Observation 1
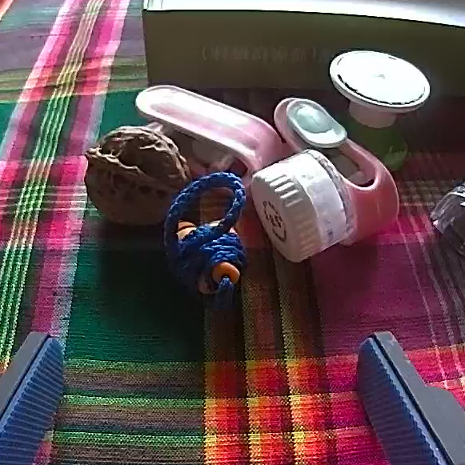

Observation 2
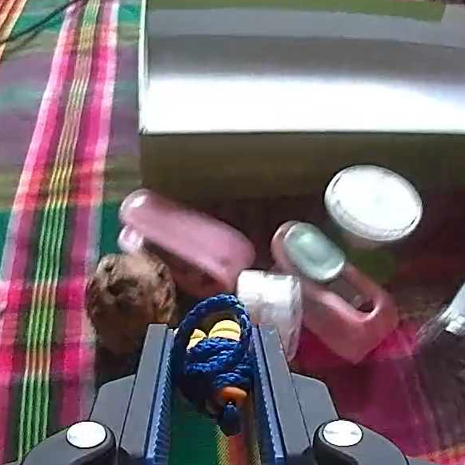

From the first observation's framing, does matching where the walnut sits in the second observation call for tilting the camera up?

yes

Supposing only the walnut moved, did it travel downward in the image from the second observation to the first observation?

no

